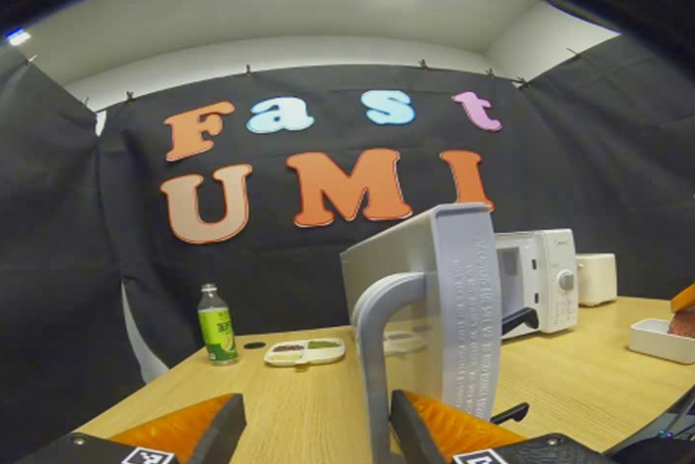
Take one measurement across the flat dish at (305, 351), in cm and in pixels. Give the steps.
True size ≈ 17.1 cm
Edge pixels: (264, 355), (345, 349)
Size in pixels = √((345 − 264)² + (355 − 349)²) = 81 px
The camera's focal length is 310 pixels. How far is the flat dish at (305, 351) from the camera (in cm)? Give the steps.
Distance = focal length × true size / size in pixels = 310 × 17.1 / 81 = 65.4 cm
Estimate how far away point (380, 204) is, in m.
0.92
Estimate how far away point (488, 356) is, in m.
0.14
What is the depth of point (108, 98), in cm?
104.1
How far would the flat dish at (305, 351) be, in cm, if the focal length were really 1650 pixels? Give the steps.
Distance = focal length × true size / size in pixels = 1650 × 17.1 / 81 = 348.3 cm
